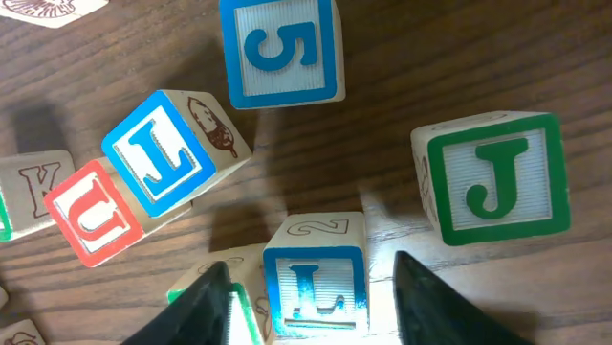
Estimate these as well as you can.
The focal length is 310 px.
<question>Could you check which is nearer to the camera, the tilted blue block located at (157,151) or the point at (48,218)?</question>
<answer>tilted blue block located at (157,151)</answer>
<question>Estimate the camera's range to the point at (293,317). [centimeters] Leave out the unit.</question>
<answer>9.5</answer>
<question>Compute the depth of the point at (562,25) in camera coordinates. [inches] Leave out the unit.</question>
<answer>3.7</answer>
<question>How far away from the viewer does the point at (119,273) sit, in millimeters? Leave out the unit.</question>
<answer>146</answer>
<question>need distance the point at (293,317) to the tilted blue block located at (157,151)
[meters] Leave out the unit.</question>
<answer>0.065</answer>
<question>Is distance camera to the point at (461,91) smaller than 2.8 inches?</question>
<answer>no</answer>
